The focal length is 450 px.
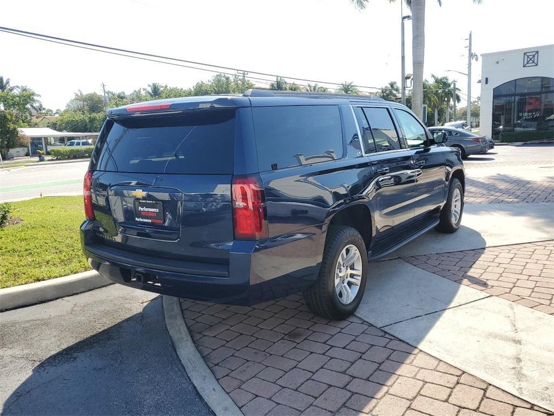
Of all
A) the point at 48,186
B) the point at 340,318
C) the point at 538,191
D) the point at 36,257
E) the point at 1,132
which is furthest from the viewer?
the point at 1,132

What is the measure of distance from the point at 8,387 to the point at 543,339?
3.97 m

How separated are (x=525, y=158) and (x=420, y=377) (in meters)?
18.4

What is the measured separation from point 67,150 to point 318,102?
43.9m

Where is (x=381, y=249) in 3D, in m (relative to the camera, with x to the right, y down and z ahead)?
(1.10, 0.44, 4.78)

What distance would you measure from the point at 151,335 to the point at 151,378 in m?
0.74

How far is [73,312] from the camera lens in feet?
14.7

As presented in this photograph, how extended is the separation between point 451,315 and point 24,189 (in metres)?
16.0

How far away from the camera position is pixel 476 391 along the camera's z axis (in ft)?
9.56

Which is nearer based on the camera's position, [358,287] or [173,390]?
[173,390]

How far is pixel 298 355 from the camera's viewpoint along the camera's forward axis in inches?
137

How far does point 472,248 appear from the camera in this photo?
19.7ft

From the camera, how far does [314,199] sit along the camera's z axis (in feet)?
11.8

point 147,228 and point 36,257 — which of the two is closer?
point 147,228

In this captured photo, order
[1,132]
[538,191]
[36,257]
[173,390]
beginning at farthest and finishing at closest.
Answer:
[1,132], [538,191], [36,257], [173,390]

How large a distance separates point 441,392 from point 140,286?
7.63 ft

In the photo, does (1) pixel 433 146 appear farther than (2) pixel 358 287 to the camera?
Yes

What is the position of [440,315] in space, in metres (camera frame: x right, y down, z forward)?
(1.45, 0.96, 4.04)

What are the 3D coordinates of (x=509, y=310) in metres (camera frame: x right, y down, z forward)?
(2.09, 0.91, 4.06)

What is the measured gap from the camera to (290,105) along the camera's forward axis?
3.77m

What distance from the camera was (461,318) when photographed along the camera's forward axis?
3.95 m

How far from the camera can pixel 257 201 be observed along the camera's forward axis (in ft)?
10.3

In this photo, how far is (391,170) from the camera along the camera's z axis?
15.6 ft
